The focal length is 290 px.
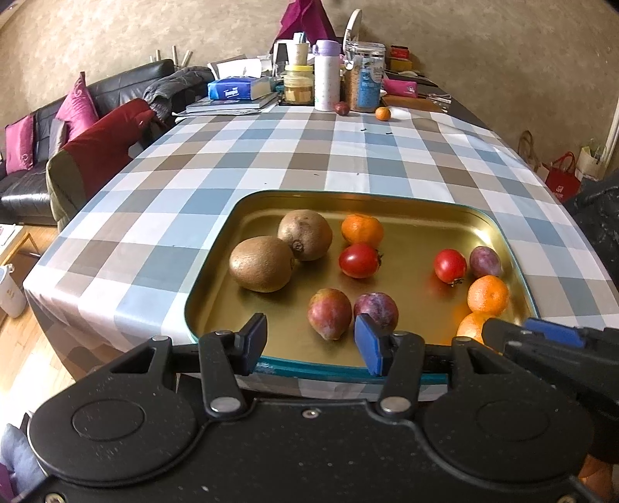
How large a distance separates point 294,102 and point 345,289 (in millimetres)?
633

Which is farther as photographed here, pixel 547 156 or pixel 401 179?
pixel 547 156

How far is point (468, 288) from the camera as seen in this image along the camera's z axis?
26.5 cm

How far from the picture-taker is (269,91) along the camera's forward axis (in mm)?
760

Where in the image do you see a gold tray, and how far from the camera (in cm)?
(418, 228), 32.7 cm

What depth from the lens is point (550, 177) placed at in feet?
5.105

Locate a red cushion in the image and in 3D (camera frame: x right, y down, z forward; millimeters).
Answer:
(101, 147), at (-472, -234, 487)

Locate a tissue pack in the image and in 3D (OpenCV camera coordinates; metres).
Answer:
[240, 88], at (-0.198, -0.453, 0.690)

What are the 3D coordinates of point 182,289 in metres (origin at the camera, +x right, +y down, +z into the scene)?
(-0.129, 0.037, 0.266)

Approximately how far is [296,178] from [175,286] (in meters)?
0.237

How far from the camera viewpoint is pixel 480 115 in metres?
1.531

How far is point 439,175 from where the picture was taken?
0.437 meters

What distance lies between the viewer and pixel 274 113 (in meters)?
0.665

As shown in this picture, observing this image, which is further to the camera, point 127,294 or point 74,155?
point 74,155

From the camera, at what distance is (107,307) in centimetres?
24.4

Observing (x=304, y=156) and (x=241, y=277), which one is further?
(x=304, y=156)

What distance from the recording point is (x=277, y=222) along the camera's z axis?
0.334m

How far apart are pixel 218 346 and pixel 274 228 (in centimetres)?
24.6

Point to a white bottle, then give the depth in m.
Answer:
(327, 76), 0.609 m

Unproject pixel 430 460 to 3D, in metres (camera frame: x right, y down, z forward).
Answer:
(0.023, 0.040, 0.042)
